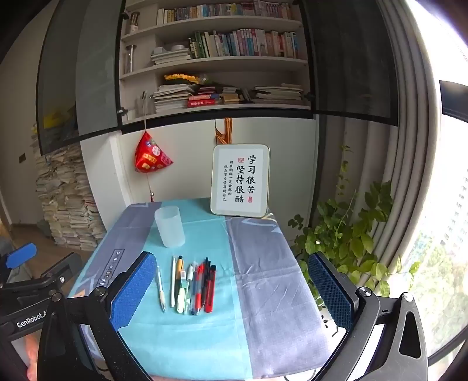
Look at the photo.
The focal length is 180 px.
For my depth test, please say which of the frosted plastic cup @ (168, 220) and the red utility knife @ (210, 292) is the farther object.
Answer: Probably the frosted plastic cup.
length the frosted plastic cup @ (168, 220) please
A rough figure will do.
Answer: Maybe 12 cm.
